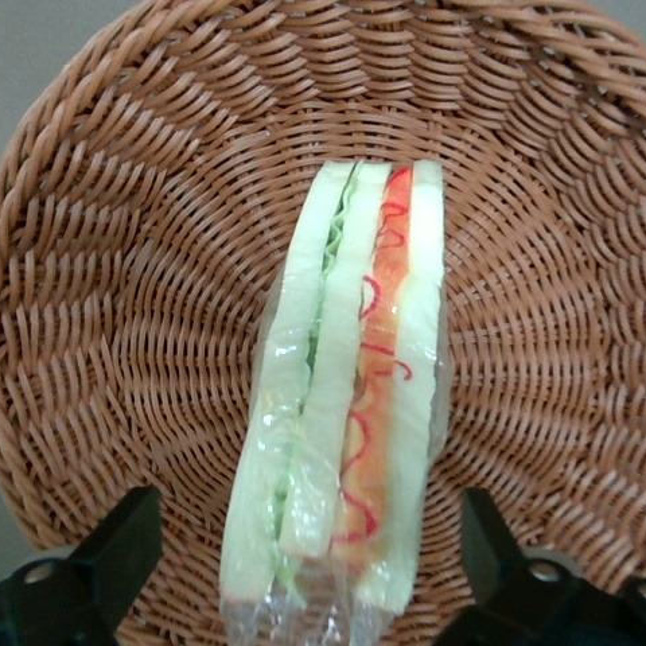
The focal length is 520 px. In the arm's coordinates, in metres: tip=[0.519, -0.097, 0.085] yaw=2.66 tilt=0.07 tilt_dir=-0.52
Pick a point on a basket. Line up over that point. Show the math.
Basket: pixel (611, 310)
Spot straight below the gripper: (314, 497)
Offset right in the picture ≈ 0.117 m
Offset up in the picture ≈ 0.050 m
Picture right, in the arm's axes = (cos(yaw), sin(yaw)) = (cos(2.66), sin(2.66)) = (-0.886, 0.463)
Picture up, in the arm's axes = (-sin(yaw), cos(yaw)) = (-0.463, -0.886)
Move = offset right × picture right + offset up × picture up = 0.117 × (-0.886, 0.463) + 0.050 × (-0.463, -0.886) = (-0.127, 0.010) m
Goal = tip + move = (0.519, -0.097) + (-0.127, 0.010) = (0.392, -0.087) m
Distance to move = √((-0.127)² + 0.010²) = 0.127 m
Lined up already (within 0.02 m)? 0.127 ≥ 0.02, so no
